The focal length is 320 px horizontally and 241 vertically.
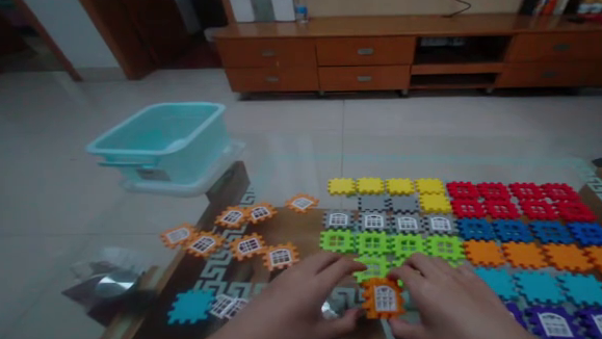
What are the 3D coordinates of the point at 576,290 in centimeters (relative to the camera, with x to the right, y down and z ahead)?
(36.5, 21.2, 38.1)

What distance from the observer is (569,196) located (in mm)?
529

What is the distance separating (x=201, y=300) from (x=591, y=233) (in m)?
0.60

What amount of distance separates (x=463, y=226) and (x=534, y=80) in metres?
1.71

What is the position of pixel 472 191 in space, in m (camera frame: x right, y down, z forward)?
(0.325, 0.055, 0.569)

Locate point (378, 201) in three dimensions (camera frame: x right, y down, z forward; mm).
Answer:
(143, 76, 568)

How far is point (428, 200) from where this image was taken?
0.56 metres

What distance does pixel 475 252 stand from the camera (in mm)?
450

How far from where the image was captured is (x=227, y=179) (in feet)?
2.70

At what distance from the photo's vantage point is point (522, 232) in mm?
474

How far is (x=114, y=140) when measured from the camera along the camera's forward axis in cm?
66.2

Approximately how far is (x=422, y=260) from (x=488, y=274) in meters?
0.17

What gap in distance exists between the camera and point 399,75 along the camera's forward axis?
1.72m

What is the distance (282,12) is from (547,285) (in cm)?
208.9

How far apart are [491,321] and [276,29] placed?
219.0cm

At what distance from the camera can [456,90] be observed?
1.84 meters

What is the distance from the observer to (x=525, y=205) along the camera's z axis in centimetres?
52.6
